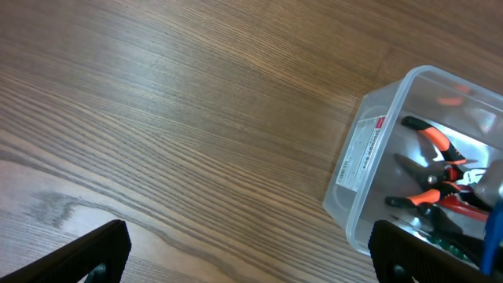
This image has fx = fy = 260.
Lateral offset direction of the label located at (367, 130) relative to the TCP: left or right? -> Right.
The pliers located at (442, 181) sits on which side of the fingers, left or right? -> Right.
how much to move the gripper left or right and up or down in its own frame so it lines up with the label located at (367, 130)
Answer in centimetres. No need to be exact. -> Right 12 centimetres, then down 3 centimetres.
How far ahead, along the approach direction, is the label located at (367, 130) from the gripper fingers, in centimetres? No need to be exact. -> 18 centimetres.
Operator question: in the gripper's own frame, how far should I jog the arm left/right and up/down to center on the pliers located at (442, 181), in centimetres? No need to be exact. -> Right 25 centimetres, then down 12 centimetres.
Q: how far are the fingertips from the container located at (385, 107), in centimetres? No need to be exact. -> 21 centimetres.
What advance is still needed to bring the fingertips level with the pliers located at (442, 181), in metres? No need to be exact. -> 0.20 metres.
